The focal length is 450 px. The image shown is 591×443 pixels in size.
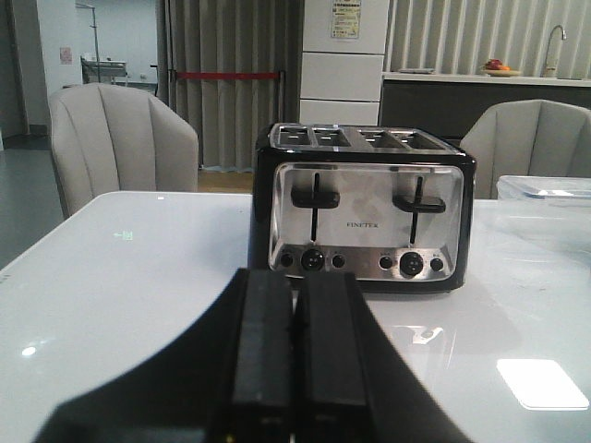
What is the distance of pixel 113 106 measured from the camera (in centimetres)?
151.7

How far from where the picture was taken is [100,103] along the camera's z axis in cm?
149.2

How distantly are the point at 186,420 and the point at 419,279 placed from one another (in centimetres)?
49.9

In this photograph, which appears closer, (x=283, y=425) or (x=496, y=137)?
(x=283, y=425)

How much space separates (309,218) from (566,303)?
331mm

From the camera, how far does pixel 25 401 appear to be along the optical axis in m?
0.36

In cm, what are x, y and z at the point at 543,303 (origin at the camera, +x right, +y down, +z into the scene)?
(29.9, 12.4, 55.2)

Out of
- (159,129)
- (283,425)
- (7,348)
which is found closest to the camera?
(283,425)

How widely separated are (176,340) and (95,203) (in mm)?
840

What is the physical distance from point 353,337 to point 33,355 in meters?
0.43

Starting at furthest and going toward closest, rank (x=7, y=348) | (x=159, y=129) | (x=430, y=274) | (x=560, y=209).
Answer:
(x=159, y=129) → (x=560, y=209) → (x=430, y=274) → (x=7, y=348)

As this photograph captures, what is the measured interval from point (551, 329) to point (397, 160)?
24.8 cm

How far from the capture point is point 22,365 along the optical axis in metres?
0.40

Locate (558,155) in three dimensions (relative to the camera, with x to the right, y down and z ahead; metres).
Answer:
(0.932, -0.162, 1.625)

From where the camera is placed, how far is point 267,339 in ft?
0.29

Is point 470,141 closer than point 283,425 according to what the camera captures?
No

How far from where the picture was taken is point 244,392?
0.07 m

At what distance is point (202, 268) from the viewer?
60.4 cm

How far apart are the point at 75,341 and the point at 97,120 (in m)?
1.18

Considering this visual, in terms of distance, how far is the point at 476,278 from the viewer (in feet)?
2.00

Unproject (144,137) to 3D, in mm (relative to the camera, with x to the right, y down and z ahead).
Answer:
(-529, -223, 1583)

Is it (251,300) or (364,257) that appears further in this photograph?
(364,257)

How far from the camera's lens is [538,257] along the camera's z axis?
68.6 centimetres
